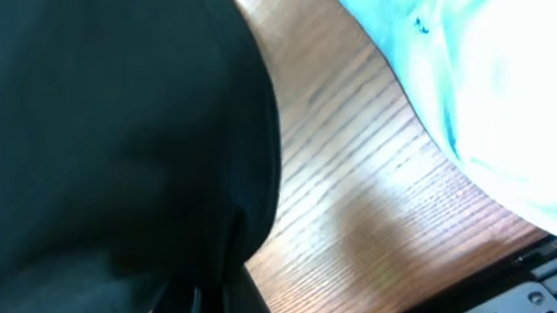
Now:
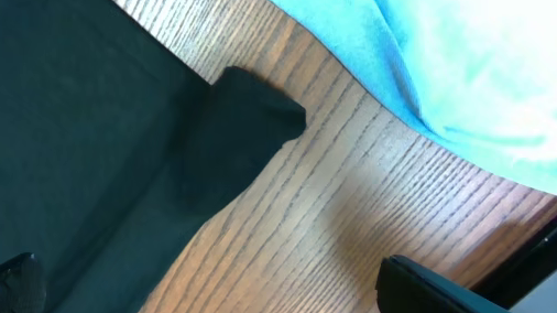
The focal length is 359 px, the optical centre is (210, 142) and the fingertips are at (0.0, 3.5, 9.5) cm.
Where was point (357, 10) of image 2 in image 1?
[430, 50]
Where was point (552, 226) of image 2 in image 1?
[528, 249]
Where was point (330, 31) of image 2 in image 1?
[404, 62]
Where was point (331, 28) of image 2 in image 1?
[405, 60]
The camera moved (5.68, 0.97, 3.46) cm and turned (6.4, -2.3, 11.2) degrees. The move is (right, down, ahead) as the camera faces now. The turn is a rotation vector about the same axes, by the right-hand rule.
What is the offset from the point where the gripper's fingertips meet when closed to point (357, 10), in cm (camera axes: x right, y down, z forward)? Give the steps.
Match in image 1: (430, 50)
Lens distortion: small
Without the rotation = (430, 50) rotated by (-6.4, 2.3, -11.2) degrees = (425, 48)
Parallax in x = 425 − 357 = 68 px
Pixels from centre = 425 − 210 = 215 px
Depth = (focal length × move right − pixels from centre × move ahead) / parallax = (359 × 5.68 − 215 × 3.46) / 68 = (2039.12 − 743.9) / 68 = 1295.22 / 68 = 19.0 cm
Right of the camera = (x − centre x) × depth / focal length = (357 − 210) × 19.0 / 359 = 7.8 cm
Down from the camera = (y − centre y) × depth / focal length = (10 − 142) × 19.0 / 359 = -7.0 cm
Offset = (right, down, depth) − fingertips = (7.8, -7.0, 19.0) − (0.0, 3.5, 9.5) = (7.8, -10.5, 9.5) cm
Is that point where the fingertips would close? no
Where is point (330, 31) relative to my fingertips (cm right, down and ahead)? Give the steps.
Match in image 1: (404, 62)
Lens distortion: small
Without the rotation = (404, 62) rotated by (-6.4, 2.3, -11.2) degrees = (402, 65)
Parallax in x = 402 − 330 = 72 px
Pixels from centre = 402 − 210 = 192 px
Depth = (focal length × move right − pixels from centre × move ahead) / parallax = (359 × 5.68 − 192 × 3.46) / 72 = (2039.12 − 664.32) / 72 = 1374.8 / 72 = 19.1 cm
Right of the camera = (x − centre x) × depth / focal length = (330 − 210) × 19.1 / 359 = 6.4 cm
Down from the camera = (y − centre y) × depth / focal length = (31 − 142) × 19.1 / 359 = -5.9 cm
Offset = (right, down, depth) − fingertips = (6.4, -5.9, 19.1) − (0.0, 3.5, 9.5) = (6.4, -9.4, 9.6) cm
Is that point where the fingertips would close? no
